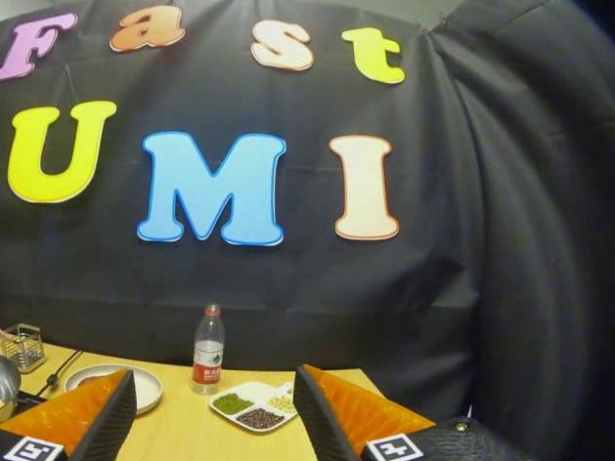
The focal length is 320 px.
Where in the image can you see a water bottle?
(207, 351)

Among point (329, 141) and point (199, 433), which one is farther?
point (329, 141)

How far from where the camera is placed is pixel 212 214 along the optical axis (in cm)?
70.8

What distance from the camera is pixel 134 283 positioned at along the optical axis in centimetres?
65.2

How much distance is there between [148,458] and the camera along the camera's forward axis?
1.009 feet

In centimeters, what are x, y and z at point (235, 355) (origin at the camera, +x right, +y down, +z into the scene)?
(-16.2, 34.8, 69.9)

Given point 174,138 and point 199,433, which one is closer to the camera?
point 199,433

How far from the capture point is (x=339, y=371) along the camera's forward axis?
2.374 ft

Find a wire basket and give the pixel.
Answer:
(26, 346)

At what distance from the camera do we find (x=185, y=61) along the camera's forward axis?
726mm

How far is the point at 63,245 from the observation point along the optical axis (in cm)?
60.3

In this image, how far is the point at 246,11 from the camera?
0.794m

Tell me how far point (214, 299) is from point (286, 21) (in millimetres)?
996

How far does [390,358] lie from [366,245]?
1.172 feet

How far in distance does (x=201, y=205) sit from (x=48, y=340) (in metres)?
0.600

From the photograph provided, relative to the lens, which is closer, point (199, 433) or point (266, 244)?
point (199, 433)

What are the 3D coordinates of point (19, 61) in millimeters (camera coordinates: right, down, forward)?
(-884, -705, 560)

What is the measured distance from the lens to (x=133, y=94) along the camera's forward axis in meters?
0.684

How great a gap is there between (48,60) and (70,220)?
0.660 metres
